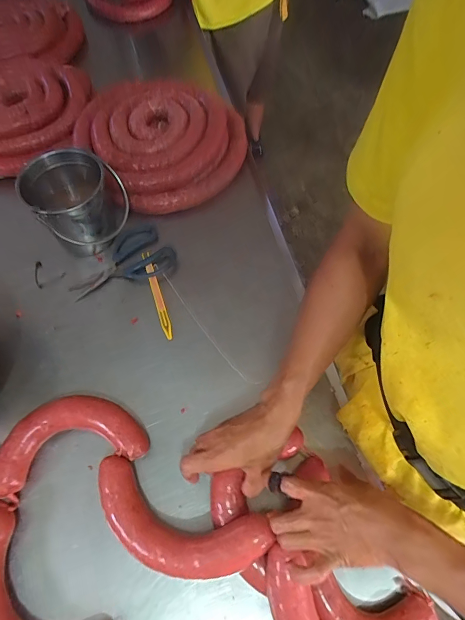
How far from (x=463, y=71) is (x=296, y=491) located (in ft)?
1.262

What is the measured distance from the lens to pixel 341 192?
6.100 feet

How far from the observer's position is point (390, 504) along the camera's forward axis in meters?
0.383

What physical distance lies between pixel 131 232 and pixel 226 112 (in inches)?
14.49

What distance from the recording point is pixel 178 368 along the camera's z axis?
588 mm

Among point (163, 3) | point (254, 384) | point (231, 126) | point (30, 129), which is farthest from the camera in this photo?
point (163, 3)

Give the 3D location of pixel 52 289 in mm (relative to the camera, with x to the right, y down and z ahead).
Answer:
(-313, -35, 648)

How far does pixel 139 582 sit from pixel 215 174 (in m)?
0.675

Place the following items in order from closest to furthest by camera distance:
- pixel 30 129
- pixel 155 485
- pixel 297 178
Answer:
pixel 155 485
pixel 30 129
pixel 297 178

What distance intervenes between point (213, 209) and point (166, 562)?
60.6 centimetres

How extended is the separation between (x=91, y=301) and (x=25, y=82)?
19.23 inches

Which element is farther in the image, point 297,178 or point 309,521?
point 297,178

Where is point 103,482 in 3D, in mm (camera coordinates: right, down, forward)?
(-166, 222, 477)

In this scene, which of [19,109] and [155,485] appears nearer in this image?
[155,485]

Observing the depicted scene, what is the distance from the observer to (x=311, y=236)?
175.4 centimetres

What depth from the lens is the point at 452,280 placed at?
10.69 inches

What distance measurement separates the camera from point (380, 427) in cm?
45.5

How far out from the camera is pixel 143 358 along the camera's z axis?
590 mm

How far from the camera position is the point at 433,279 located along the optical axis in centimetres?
29.0

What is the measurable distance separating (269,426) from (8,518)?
34.8 cm

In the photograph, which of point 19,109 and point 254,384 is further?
point 19,109

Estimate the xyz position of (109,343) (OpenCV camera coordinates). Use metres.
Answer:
(-0.199, 0.055, 0.602)

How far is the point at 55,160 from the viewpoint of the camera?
0.615 m
